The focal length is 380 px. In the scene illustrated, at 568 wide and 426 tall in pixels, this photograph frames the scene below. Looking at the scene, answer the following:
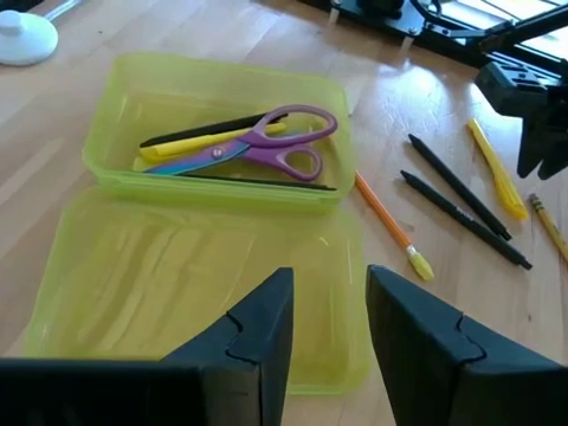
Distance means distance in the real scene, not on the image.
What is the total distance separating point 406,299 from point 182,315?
224mm

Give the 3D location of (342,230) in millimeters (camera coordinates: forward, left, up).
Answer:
(341, -52, -15)

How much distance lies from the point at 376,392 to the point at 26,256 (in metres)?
0.272

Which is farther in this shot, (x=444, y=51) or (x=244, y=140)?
(x=444, y=51)

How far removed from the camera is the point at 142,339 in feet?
0.855

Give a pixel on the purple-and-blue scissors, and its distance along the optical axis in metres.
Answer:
(264, 147), 0.351 metres

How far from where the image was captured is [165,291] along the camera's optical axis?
0.927 ft

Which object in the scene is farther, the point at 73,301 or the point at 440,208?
the point at 440,208

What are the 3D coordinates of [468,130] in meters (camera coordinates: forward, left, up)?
(0.453, -0.218, 0.098)

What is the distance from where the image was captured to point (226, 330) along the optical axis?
2.68 inches

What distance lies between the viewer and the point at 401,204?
14.58 inches

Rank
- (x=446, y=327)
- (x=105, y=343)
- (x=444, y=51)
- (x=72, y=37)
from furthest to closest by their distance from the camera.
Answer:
(x=444, y=51) → (x=72, y=37) → (x=105, y=343) → (x=446, y=327)

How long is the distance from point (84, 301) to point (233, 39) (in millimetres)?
356

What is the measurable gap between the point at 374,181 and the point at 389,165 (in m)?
0.032

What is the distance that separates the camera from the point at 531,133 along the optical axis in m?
0.336

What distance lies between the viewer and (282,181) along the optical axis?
0.356 metres

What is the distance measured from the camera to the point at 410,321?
0.073 m

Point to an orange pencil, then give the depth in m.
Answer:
(387, 219), 0.351 m

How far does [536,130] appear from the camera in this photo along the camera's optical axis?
32.7 centimetres
